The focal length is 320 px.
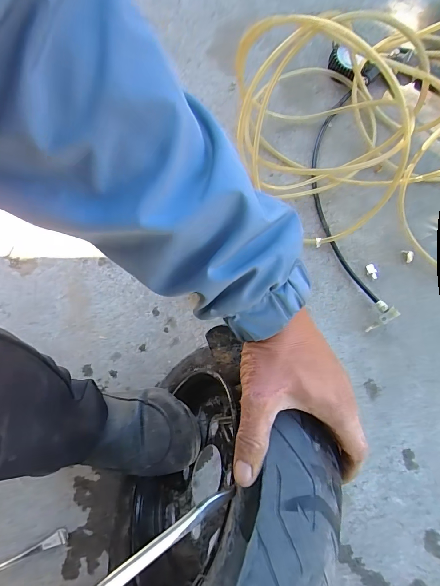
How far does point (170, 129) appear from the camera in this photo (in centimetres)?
17.5

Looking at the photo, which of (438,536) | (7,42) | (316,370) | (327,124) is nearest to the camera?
(7,42)

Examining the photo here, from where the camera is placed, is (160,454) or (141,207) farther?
(160,454)

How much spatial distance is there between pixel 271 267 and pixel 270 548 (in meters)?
0.182

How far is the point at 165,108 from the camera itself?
0.561ft

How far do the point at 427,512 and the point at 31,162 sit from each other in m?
0.640

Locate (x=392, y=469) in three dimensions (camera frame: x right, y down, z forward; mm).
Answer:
(261, 267, 490)

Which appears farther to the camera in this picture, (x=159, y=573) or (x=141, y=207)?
(x=159, y=573)

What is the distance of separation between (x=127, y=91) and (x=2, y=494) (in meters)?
0.582

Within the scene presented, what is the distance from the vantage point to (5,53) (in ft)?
0.456

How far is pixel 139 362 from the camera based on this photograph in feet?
1.753

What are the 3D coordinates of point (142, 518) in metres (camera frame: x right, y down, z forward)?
(-0.091, 0.268, 0.385)

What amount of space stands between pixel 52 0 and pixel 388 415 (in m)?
0.590

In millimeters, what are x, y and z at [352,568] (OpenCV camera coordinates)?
(189, 393, 464)

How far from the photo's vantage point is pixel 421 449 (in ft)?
1.629

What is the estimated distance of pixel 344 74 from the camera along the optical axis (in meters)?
0.629

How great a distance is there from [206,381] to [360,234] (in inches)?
14.77

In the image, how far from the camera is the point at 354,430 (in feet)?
0.797

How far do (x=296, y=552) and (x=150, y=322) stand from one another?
1.289ft

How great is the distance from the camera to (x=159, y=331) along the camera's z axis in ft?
1.778

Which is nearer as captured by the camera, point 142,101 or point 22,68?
point 22,68

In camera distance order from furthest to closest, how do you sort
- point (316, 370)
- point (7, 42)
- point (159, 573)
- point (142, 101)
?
point (159, 573) > point (316, 370) > point (142, 101) > point (7, 42)

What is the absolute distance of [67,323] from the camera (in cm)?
54.6
